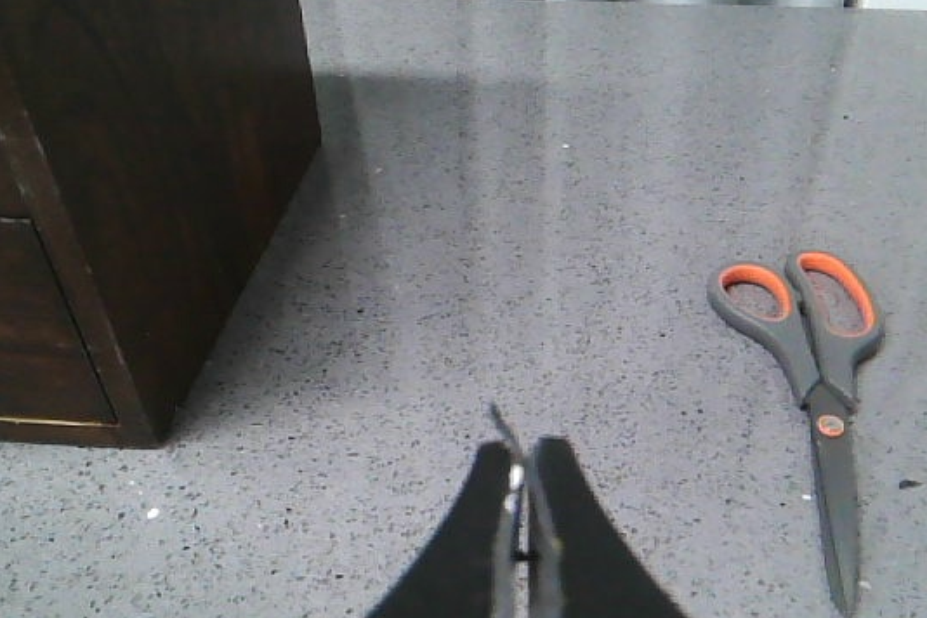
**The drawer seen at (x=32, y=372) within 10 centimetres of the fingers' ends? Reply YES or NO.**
NO

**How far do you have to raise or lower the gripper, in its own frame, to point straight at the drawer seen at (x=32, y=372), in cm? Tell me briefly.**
Move 8 centimetres down.

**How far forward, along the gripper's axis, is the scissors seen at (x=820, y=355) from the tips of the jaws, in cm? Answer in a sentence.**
The forward offset of the scissors seen at (x=820, y=355) from the gripper's fingertips along the tool axis is 24 centimetres.

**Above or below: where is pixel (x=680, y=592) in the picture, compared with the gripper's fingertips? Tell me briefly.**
Pixel (x=680, y=592) appears below the gripper's fingertips in the picture.

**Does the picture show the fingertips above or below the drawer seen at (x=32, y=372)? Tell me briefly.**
In the picture, the fingertips are below the drawer seen at (x=32, y=372).

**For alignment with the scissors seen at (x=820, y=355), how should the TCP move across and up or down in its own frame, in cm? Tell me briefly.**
Move 13 centimetres to the right and 10 centimetres down.

